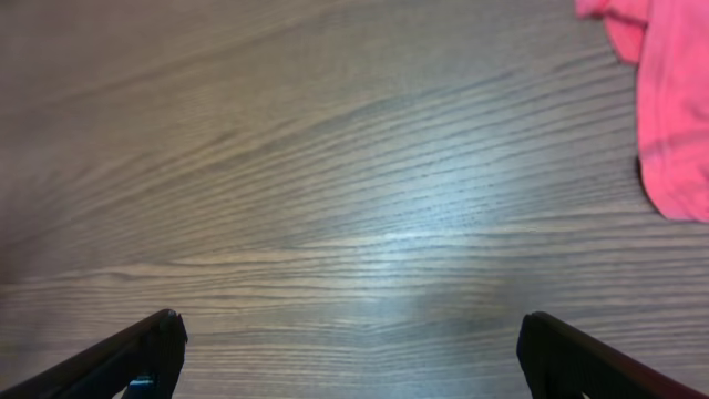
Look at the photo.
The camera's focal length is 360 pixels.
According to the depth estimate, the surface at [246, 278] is 34 cm from the camera.
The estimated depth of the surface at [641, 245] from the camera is 25 cm.
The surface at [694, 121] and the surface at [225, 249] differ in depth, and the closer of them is the surface at [694, 121].
